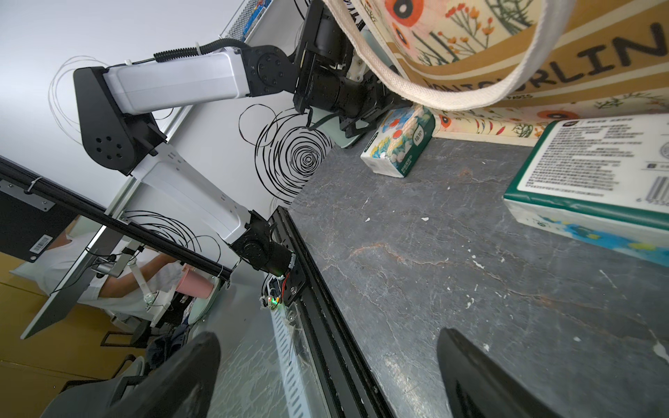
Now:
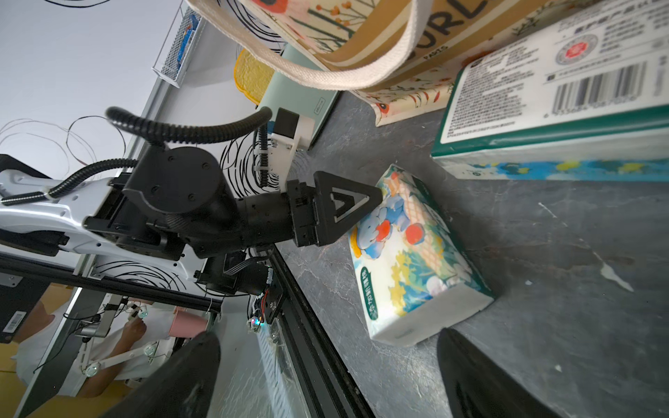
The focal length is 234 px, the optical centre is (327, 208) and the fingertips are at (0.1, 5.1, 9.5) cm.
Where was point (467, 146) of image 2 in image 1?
[545, 200]
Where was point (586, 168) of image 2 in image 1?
[659, 254]
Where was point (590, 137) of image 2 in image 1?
out of view
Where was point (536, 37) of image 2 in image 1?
[642, 120]
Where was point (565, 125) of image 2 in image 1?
[656, 215]
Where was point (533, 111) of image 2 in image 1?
[626, 192]
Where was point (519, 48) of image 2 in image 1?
[622, 125]
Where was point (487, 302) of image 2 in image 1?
[530, 345]
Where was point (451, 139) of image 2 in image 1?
[529, 188]
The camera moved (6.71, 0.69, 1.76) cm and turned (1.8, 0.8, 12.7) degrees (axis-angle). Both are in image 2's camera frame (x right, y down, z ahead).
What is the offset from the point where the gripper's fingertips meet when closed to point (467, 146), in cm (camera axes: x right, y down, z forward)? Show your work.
Same point in image 1: (545, 200)
Lens distortion: small
Without the rotation = (545, 200) rotated by (-1.8, -0.8, -12.7) degrees = (532, 161)
Shift in x = 532 - 467 = 65 px
Pixels from centre = 532 - 327 = 205 px
Depth = (focal length * move right - pixels from centre * move ahead) / shift = (234 * 6.71 - 205 * 1.76) / 65 = (1570.14 - 360.8) / 65 = 1209.34 / 65 = 18.6 cm
Right of the camera ≈ 11.1 cm
Down from the camera ≈ -4.6 cm
Offset = (right, down, depth) - fingertips = (11.1, -4.6, 18.6) - (0.1, 5.1, 9.5) = (11.0, -9.7, 9.1) cm
Would closing now pinch that exact spot? no
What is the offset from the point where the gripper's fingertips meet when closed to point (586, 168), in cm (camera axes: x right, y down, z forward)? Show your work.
Same point in image 1: (659, 254)
Lens distortion: small
Without the rotation = (659, 254) rotated by (-1.8, -0.8, -12.7) degrees = (653, 188)
Shift in x = 653 - 586 = 67 px
Pixels from centre = 653 - 327 = 326 px
Depth = (focal length * move right - pixels from centre * move ahead) / shift = (234 * 6.71 - 326 * 1.76) / 67 = (1570.14 - 573.76) / 67 = 996.38 / 67 = 14.9 cm
Right of the camera ≈ 16.6 cm
Down from the camera ≈ -2.4 cm
Offset = (right, down, depth) - fingertips = (16.6, -2.4, 14.9) - (0.1, 5.1, 9.5) = (16.5, -7.5, 5.4) cm
Would closing now pinch that exact spot? no
